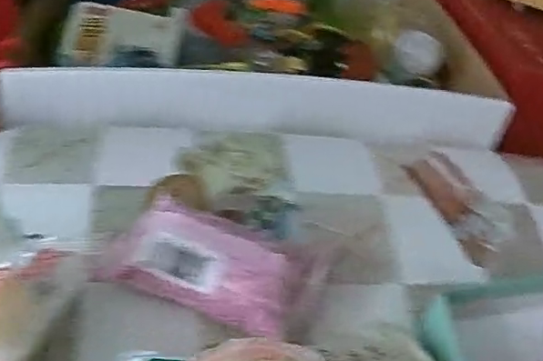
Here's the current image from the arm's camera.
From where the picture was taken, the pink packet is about 28 cm away.
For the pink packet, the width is 5 cm.
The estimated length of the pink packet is 11 cm.
